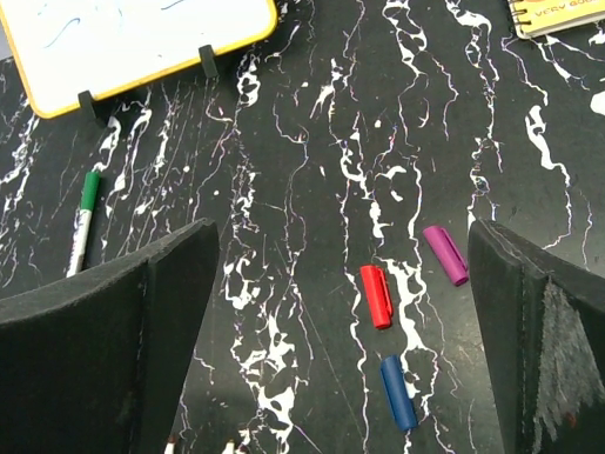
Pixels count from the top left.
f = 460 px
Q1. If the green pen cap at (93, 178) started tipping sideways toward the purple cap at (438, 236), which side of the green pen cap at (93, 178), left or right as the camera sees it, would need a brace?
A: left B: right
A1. B: right

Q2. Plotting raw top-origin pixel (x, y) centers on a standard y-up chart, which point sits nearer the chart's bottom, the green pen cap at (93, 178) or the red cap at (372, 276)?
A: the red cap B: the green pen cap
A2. B: the green pen cap

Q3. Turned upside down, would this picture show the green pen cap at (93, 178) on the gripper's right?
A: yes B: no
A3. A: yes

